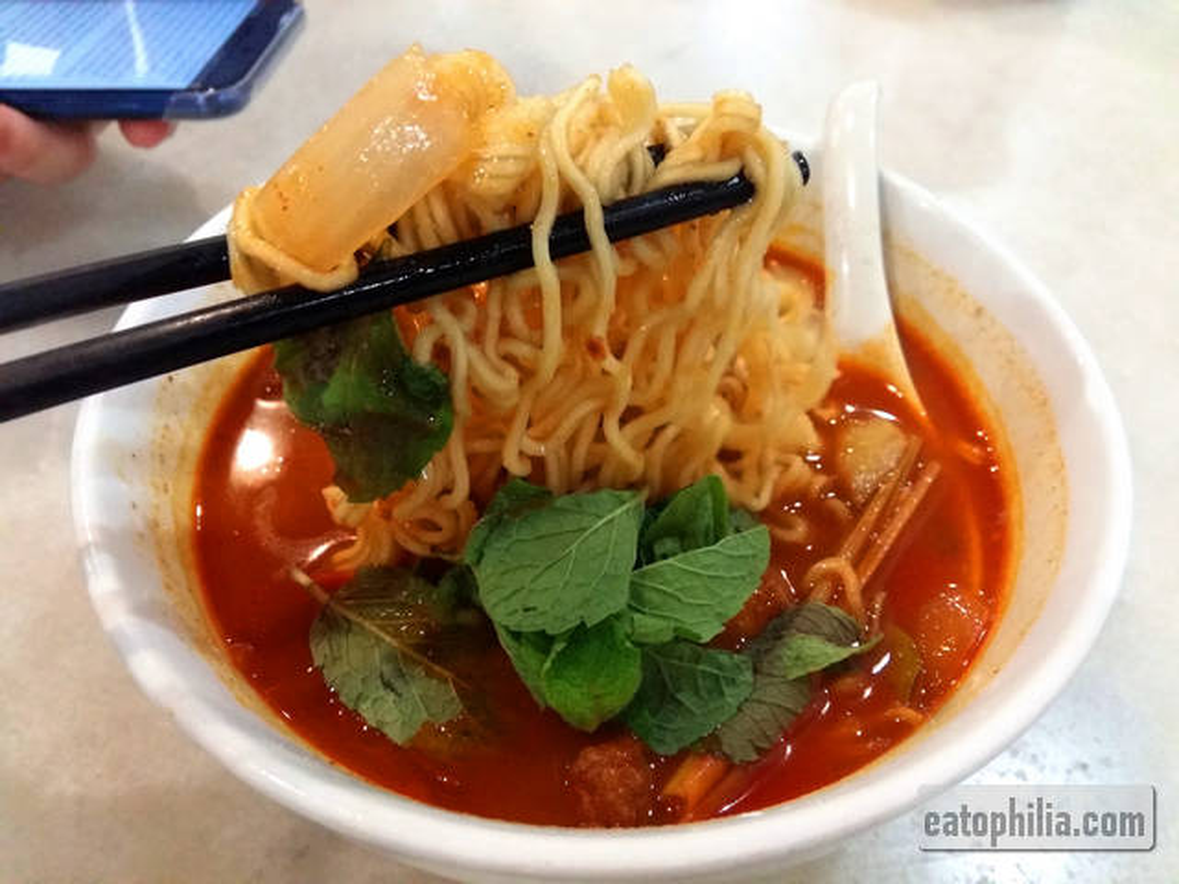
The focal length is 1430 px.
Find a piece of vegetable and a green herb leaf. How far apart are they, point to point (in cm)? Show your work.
Piece of vegetable: at (378, 155), depth ≈ 22.8 cm
Green herb leaf: at (367, 402), depth ≈ 23.9 cm
Offset in the image plane ≈ 3.9 cm
Depth offset = 23.9 − 22.8 = 1.1 cm
Straight-line distance = √(offset in the image plane² + depth offset²) = √(3.9² + 1.1²) = 4.1 cm
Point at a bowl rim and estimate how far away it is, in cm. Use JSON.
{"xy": [630, 846], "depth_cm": 21.8}
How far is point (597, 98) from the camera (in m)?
0.25
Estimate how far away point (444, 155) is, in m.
0.23
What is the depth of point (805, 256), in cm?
35.5
